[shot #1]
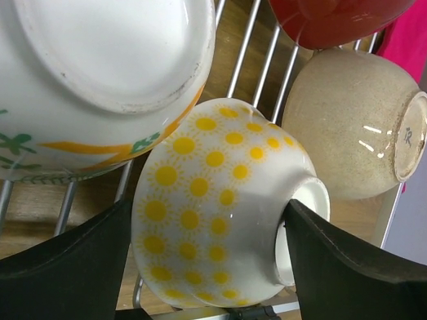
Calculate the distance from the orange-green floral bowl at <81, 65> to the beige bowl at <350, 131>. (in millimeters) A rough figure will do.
159 mm
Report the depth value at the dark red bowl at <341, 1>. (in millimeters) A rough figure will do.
174 mm
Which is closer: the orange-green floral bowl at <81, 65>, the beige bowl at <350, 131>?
The orange-green floral bowl
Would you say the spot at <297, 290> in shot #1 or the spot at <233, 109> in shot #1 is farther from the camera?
The spot at <233, 109> in shot #1
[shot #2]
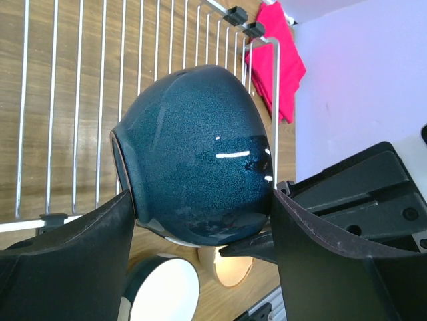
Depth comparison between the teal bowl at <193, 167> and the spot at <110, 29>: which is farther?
The spot at <110, 29>
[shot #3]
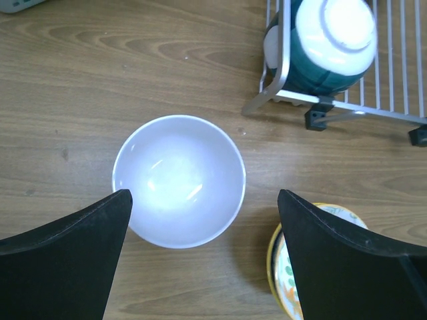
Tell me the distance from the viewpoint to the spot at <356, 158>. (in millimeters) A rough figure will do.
354 mm
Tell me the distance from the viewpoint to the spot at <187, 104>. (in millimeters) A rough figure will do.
302 mm
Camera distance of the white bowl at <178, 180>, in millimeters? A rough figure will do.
272 mm
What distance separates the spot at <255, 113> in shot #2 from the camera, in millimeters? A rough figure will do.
147 mm
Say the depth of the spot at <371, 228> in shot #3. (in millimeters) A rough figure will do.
347 mm
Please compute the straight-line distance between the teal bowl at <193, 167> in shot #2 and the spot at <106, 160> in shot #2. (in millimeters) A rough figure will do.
242 mm
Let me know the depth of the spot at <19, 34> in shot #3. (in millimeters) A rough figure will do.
266 mm
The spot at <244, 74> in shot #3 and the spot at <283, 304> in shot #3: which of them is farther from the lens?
The spot at <244, 74> in shot #3
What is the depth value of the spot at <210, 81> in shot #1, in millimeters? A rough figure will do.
226 mm
